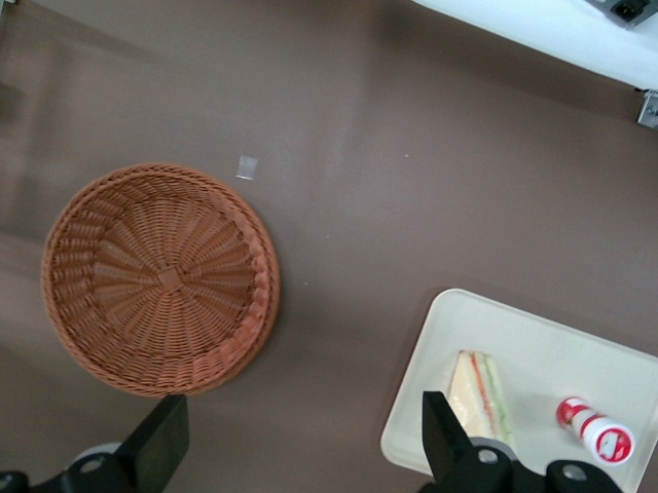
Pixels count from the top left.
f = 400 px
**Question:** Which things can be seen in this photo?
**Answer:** A round wicker basket, a pale tray, a sandwich wedge, a small red and white bottle, a small pale scrap and black gripper fingers.

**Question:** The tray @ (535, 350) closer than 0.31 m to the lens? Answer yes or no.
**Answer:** No.

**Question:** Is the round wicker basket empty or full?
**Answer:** Empty

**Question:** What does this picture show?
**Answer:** A view from above of a brownish-grey surface with an empty wicker basket on the left and, on the right, a pale tray holding a sandwich wedge and a red and white bottle, with black gripper fingers at the bottom edge.

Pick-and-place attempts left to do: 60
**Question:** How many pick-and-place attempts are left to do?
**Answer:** 60 attempts

